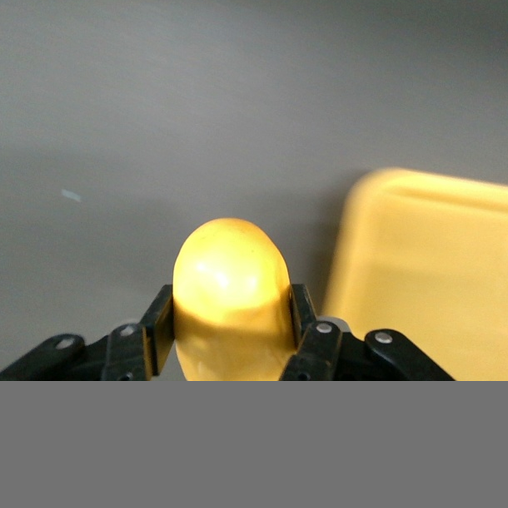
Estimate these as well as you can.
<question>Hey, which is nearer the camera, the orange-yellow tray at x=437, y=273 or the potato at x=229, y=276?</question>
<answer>the potato</answer>
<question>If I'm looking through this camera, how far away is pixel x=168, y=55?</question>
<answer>278 mm</answer>
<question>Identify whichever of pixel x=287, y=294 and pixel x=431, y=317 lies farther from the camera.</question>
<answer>pixel x=431, y=317</answer>
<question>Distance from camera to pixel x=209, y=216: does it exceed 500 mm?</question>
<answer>no</answer>
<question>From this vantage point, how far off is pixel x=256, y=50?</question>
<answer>272 mm</answer>
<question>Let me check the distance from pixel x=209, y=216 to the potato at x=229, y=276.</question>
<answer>165 mm</answer>
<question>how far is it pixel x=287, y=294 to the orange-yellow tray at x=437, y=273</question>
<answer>204 mm</answer>
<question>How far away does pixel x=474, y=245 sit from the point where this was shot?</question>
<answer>282 mm</answer>
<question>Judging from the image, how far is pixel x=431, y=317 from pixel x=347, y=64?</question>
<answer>242 mm</answer>
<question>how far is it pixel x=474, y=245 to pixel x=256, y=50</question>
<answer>256 mm</answer>
